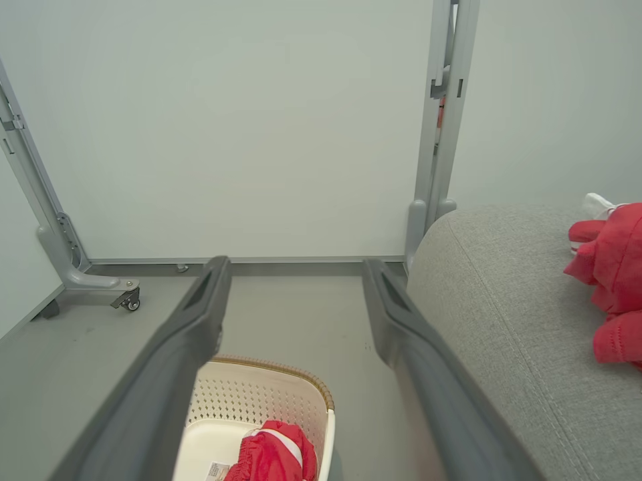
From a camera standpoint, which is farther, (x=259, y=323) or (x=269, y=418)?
(x=259, y=323)

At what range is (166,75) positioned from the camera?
0.663 metres

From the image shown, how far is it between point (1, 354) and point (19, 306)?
15.3 centimetres

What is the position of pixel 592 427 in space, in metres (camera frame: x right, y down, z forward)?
(0.180, 0.124, 0.228)

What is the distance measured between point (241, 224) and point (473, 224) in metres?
0.555

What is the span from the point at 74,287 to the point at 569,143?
47.66 inches

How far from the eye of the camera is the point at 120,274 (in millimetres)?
951

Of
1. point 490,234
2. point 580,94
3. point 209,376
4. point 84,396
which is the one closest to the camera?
point 490,234

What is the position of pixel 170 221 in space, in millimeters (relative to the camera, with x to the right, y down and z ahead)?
(-402, -51, 838)

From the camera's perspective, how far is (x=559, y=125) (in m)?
0.709

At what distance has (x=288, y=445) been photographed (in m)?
0.450

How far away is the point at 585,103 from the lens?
686mm

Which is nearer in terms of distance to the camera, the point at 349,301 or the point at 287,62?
the point at 287,62

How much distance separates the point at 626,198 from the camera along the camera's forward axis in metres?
0.776

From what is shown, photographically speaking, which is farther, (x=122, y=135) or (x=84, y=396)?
(x=122, y=135)

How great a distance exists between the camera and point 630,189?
30.31 inches

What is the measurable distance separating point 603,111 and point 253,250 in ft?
2.702

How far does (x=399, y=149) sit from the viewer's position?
2.440ft

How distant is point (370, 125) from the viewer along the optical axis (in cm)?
71.8

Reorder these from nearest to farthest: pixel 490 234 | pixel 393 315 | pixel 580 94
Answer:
pixel 393 315
pixel 490 234
pixel 580 94

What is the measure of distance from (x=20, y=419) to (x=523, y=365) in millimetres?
828

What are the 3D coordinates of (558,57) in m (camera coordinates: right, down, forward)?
(0.449, -0.348, 0.646)

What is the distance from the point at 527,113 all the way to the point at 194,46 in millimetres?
692
